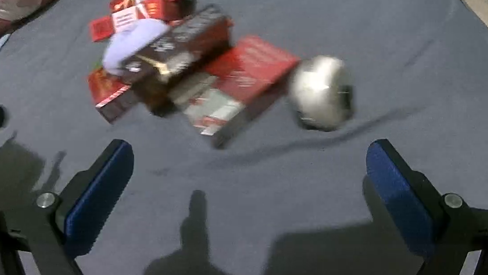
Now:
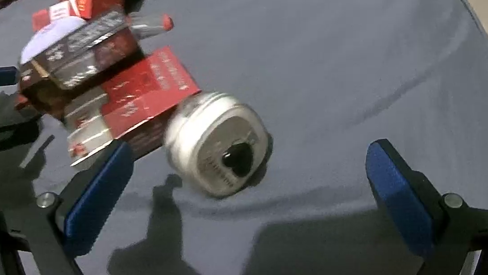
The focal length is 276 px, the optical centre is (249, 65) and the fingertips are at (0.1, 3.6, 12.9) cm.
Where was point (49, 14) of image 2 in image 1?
[112, 21]
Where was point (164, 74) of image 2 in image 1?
[261, 53]
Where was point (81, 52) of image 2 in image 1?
[190, 42]
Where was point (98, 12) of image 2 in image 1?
[166, 15]
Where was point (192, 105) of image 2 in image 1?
[308, 65]
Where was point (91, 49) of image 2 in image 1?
[198, 39]
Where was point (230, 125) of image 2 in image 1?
[340, 73]
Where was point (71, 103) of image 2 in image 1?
[171, 90]
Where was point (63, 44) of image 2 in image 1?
[169, 37]
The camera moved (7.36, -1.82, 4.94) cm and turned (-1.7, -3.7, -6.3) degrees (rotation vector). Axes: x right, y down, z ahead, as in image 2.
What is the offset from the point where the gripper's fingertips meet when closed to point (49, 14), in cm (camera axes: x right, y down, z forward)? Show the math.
Same point in image 1: (112, 21)
Lens distortion: too large to triangulate
Depth ≈ 20.9 cm
Right of the camera ≈ -19.0 cm
Down from the camera ≈ -4.8 cm
From the fingertips = (right, down, depth) − fingertips = (-19.0, -4.8, 20.9) − (0.1, 3.6, 12.9) = (-19.1, -8.4, 8.0) cm
Between the fingers? no
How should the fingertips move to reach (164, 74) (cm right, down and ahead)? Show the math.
Same point in image 1: (261, 53)
Lens distortion: small
Corrected for the turn = (261, 53) rotated by (1.7, 3.7, 6.3) degrees = (281, 47)
Parallax in x = 281 − 164 = 117 px
Pixels from centre = 281 − 249 = 32 px
Depth = (focal length × move right − pixels from centre × move ahead) ÷ parallax = (276 × 7.36 − 32 × 4.94) ÷ 117 = (2031.36 − 158.08) ÷ 117 = 1873.28 ÷ 117 = 16.0 cm
Right of the camera ≈ -5.1 cm
Down from the camera ≈ 0.6 cm
From the fingertips = (right, down, depth) − fingertips = (-5.1, 0.6, 16.0) − (0.1, 3.6, 12.9) = (-5.2, -3.0, 3.1) cm
Between the fingers? no
